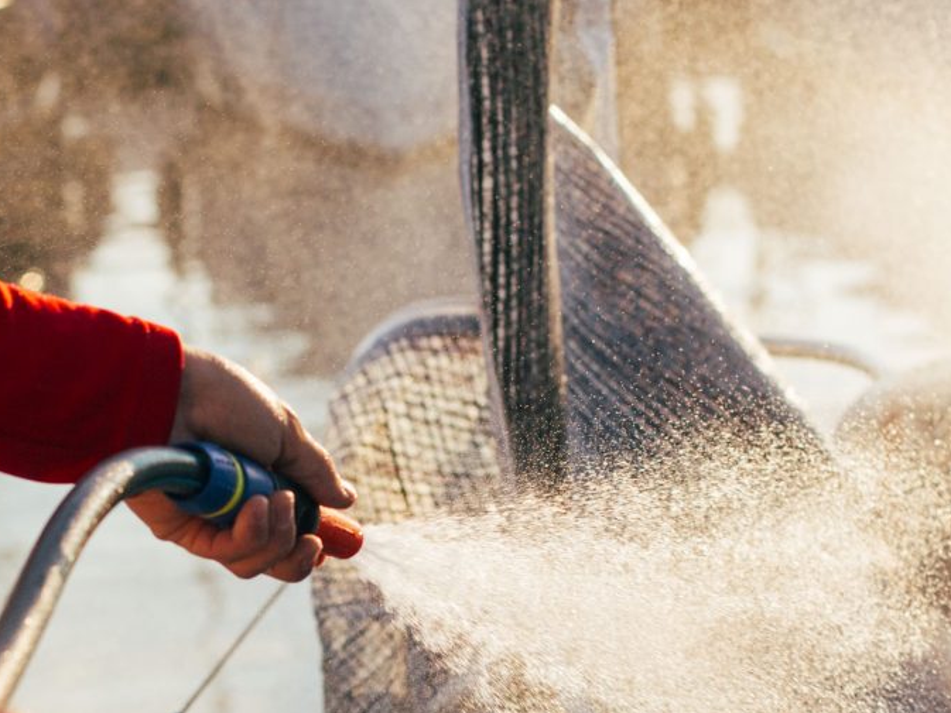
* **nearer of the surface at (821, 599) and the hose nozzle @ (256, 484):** the hose nozzle @ (256, 484)
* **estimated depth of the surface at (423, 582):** 10.3 ft
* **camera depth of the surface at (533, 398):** 10.4 ft
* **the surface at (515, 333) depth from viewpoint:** 10.3 ft
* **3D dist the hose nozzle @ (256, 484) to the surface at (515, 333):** 3.3 ft
